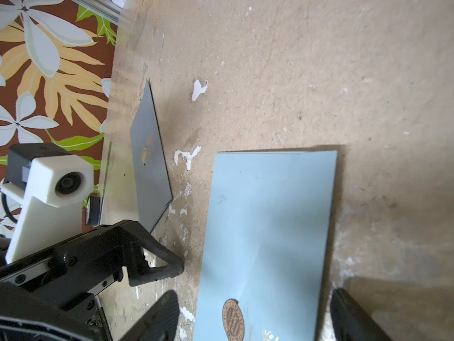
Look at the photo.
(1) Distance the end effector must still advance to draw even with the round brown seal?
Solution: Still 0.026m.
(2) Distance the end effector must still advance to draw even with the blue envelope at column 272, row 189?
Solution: Still 0.053m.
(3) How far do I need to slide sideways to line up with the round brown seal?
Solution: I'd say 0.015m left.
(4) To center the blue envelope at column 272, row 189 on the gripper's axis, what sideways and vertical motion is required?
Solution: It's 0.011m right and 0.026m up.
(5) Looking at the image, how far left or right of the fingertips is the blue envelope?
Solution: It's 0.011m right.
